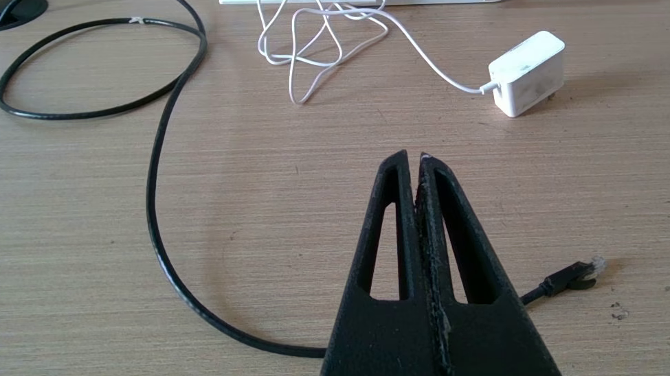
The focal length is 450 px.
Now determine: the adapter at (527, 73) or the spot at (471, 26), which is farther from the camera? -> The spot at (471, 26) is more distant.
